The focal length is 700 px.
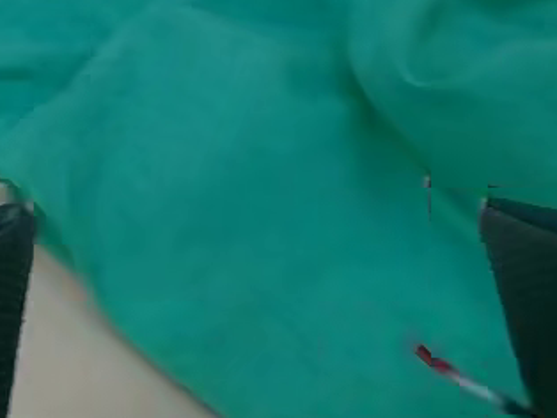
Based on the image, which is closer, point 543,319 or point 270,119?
point 543,319

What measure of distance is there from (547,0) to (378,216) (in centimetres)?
10.1

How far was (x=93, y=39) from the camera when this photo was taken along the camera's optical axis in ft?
0.855

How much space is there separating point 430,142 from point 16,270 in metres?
0.142

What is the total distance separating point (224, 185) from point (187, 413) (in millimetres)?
62

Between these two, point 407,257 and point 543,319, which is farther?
point 407,257

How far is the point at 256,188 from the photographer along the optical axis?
0.196m

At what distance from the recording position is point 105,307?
0.176 metres

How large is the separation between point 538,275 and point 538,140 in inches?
4.34

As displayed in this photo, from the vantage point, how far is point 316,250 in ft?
0.634

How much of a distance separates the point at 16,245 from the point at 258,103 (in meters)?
0.124

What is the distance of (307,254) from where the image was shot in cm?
19.2

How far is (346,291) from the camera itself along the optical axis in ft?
0.610

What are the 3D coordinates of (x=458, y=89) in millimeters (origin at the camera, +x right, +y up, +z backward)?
(50, 34, -198)

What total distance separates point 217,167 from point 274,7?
0.268 feet

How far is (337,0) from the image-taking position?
25.2 centimetres

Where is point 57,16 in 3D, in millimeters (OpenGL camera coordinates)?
(-90, 78, -273)

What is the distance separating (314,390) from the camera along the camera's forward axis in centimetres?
16.3

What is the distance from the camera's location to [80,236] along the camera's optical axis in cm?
18.2

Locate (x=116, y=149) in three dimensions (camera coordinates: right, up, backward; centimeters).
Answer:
(-4.7, 1.7, -19.8)
